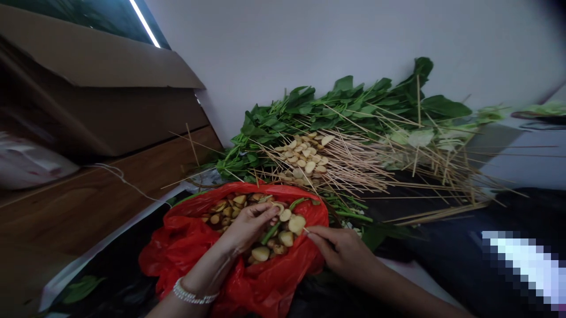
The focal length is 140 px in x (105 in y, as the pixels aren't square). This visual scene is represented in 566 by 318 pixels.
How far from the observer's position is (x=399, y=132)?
412 mm

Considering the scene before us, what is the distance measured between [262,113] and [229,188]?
342 mm

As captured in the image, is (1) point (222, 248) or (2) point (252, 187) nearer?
(1) point (222, 248)

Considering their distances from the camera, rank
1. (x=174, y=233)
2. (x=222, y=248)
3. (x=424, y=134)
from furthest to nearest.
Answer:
(x=424, y=134) → (x=174, y=233) → (x=222, y=248)

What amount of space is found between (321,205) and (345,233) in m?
0.10

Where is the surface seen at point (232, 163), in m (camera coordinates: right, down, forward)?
(-0.194, 0.010, 0.481)

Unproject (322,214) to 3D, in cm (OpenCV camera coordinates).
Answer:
(7.3, 14.9, 29.0)

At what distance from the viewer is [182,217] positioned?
11.90 inches

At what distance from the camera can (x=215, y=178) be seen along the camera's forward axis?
495 mm

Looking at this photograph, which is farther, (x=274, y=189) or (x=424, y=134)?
(x=424, y=134)

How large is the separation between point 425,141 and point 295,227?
46.4 centimetres

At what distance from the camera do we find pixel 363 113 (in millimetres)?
393

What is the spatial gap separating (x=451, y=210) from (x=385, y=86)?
0.46 meters

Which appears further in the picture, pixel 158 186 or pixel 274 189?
pixel 158 186

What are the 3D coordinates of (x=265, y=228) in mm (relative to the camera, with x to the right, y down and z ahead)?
(-47, 189, 290)

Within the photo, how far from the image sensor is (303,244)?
0.791 feet

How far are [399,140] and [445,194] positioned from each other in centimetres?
22.9

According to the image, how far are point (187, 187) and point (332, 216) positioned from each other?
0.46 meters

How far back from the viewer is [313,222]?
0.28m

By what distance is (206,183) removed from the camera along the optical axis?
465 millimetres

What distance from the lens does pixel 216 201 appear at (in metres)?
0.36

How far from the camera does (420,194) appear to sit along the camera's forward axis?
38.4 centimetres

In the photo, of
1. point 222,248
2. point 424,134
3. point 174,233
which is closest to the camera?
point 222,248
